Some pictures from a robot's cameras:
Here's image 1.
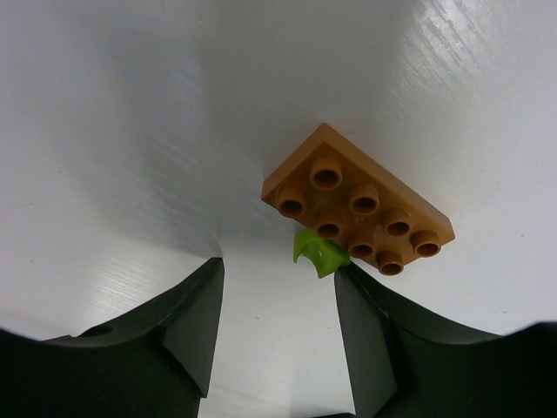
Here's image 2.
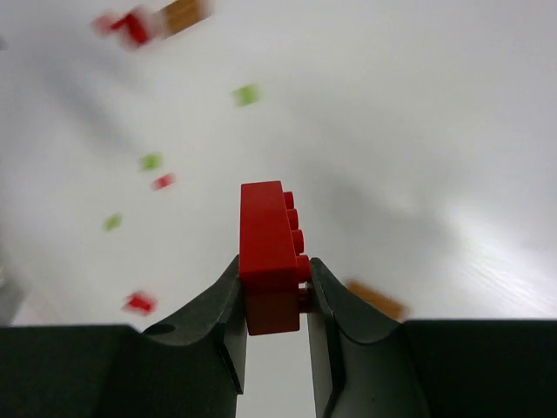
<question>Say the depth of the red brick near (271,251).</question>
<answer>12.2cm.</answer>
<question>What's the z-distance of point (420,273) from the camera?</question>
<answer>32.1cm.</answer>
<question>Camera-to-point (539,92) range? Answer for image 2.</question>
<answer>28.2cm.</answer>
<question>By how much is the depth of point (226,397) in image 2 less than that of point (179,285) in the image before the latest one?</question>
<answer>3.2cm.</answer>
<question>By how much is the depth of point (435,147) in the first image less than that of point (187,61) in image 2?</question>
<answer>31.5cm.</answer>
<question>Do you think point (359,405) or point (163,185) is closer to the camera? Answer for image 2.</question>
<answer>Point (359,405).</answer>
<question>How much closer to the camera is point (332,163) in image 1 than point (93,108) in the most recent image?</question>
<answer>38.7cm.</answer>
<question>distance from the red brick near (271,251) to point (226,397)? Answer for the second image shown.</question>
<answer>5.5cm.</answer>
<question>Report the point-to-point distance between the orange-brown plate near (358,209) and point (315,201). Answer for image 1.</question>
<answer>1.4cm.</answer>
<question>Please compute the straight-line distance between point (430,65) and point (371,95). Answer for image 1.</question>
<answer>1.6cm.</answer>
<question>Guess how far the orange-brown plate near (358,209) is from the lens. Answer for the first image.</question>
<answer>10.5cm.</answer>
